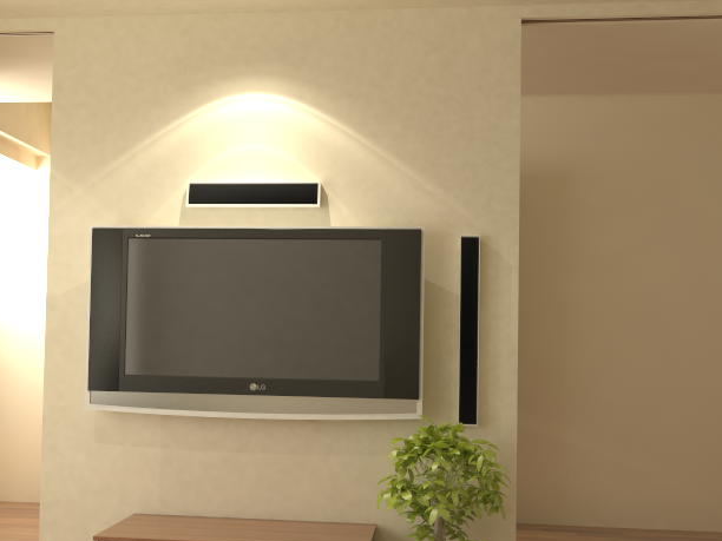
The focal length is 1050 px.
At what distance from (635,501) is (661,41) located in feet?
11.9

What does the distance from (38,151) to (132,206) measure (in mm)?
3554

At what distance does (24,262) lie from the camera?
7.73 metres

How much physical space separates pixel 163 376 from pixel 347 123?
1286 mm

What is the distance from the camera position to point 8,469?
25.0 feet

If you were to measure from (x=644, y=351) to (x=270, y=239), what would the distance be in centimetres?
398

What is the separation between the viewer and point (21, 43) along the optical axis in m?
4.83

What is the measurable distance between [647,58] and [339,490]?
2.53m

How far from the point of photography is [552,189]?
7.50 metres

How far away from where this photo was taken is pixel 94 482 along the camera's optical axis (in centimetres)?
430

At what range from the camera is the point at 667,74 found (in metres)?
5.40

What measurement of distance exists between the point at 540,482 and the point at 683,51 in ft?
11.3

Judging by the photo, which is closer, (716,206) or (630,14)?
(630,14)

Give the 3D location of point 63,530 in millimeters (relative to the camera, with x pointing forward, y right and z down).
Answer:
(4294, -1252, 1097)

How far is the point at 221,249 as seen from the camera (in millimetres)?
4219

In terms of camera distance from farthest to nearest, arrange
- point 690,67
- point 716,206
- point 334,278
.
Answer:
point 716,206, point 690,67, point 334,278

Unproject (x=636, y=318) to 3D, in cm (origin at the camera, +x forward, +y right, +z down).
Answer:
(739, 190, 34)

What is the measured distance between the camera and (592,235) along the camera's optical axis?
746cm

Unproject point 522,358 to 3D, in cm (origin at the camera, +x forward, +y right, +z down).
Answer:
(743, 112, 62)

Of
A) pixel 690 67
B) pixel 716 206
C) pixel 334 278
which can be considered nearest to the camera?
pixel 334 278

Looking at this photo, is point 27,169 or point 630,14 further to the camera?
point 27,169

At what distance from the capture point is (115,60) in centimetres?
443

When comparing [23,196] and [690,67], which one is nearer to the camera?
[690,67]
